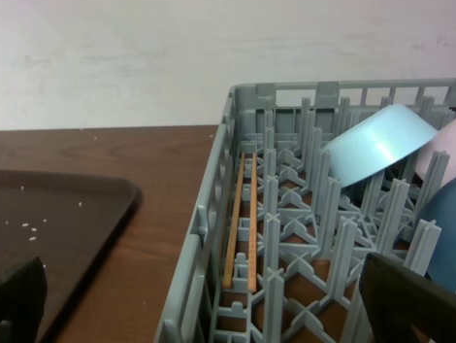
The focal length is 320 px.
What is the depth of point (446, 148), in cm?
32.5
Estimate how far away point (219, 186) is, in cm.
29.8
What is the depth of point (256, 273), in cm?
28.8
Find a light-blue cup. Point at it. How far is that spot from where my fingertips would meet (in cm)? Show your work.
Where the fingertips would meet: at (200, 282), depth ≈ 9.5 cm
Light-blue cup: at (394, 132), depth ≈ 30.5 cm
Ahead = object depth - fingertip depth = 30.5 - 9.5 = 21.0 cm
Right of the fingertips ≈ 18.9 cm
Down from the fingertips ≈ -6.8 cm
Straight-line distance = √(ahead² + right² + down²) = √(21.0² + 18.9² + (-6.8)²) = 29.1 cm
